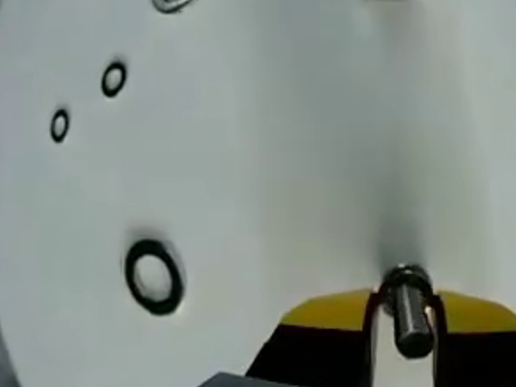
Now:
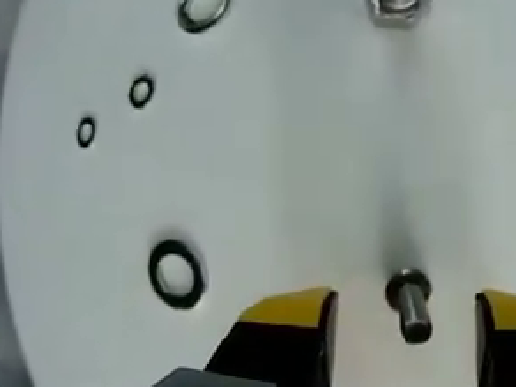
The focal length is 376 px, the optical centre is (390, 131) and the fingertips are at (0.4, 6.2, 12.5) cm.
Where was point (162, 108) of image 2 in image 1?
[136, 95]
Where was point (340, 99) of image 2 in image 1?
[326, 78]
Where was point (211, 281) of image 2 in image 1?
[189, 284]
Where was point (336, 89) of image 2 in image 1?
[322, 66]
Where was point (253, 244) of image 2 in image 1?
[233, 243]
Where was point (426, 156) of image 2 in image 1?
[422, 139]
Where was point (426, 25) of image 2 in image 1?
out of view
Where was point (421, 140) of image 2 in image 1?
[416, 121]
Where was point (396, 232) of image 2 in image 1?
[390, 226]
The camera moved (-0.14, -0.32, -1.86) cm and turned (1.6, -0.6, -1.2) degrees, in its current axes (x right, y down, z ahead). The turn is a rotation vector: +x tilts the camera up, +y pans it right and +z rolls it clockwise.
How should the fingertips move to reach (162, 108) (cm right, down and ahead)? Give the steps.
Match in image 1: (136, 95)
Lens distortion: too large to triangulate
Depth by eye ≈ 17.0 cm
Right of the camera ≈ -11.8 cm
Down from the camera ≈ -1.2 cm
From the fingertips = (right, down, depth) − fingertips = (-11.8, -1.2, 17.0) − (0.4, 6.2, 12.5) = (-12.2, -7.4, 4.5) cm
Would closing now pinch that exact spot? no
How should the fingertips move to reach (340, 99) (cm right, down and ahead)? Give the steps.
Match in image 1: (326, 78)
Lens distortion: small
With the camera's turn undone = (326, 78) rotated by (-1.6, 0.6, 1.2) degrees = (331, 87)
Shift in y = 87 − 99 = -12 px
Pixels from centre = 87 − 131 = -44 px
Depth = (focal length × move down − pixels from centre × move ahead) ÷ shift = (376 × (-0.32) − (-44) × (-1.86)) ÷ (-12) = (-120.32 − 81.84) ÷ (-12) = -202.16 ÷ (-12) = 16.8 cm
Right of the camera = (x − centre x) × depth ÷ focal length = (340 − 390) × 16.8 ÷ 376 = -2.2 cm
Down from the camera = (y − centre y) × depth ÷ focal length = (99 − 131) × 16.8 ÷ 376 = -1.4 cm
From the fingertips = (right, down, depth) − fingertips = (-2.2, -1.4, 16.8) − (0.4, 6.2, 12.5) = (-2.6, -7.6, 4.3) cm
Would closing now pinch that exact spot? no
